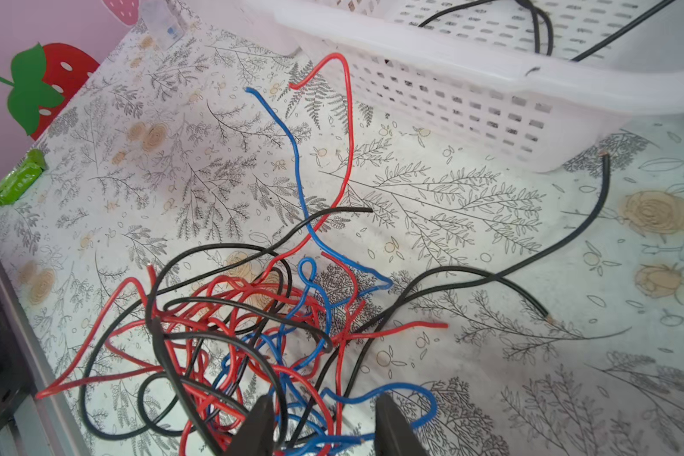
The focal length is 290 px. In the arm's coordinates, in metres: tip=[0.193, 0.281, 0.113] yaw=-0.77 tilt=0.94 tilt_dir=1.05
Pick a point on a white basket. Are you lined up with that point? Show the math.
White basket: pixel (462, 74)
Spot straight below the gripper: (372, 401)
Gap right in the picture ≈ 0.064 m
Gap up in the picture ≈ 0.115 m
Picture right, in the arm's axes = (cos(yaw), sin(yaw)) = (cos(-0.77), sin(-0.77)) = (0.718, -0.696)
Picture up, in the arm's axes = (-sin(yaw), cos(yaw)) = (0.696, 0.718)
Move = gap right × picture right + gap up × picture up = 0.064 × (0.718, -0.696) + 0.115 × (0.696, 0.718) = (0.126, 0.038) m
Goal = tip + move = (0.193, 0.281) + (0.126, 0.038) = (0.319, 0.319) m
Length of the move = √(0.126² + 0.038²) = 0.132 m
Lined up (within 0.02 m)? 0.132 ≥ 0.02, so no
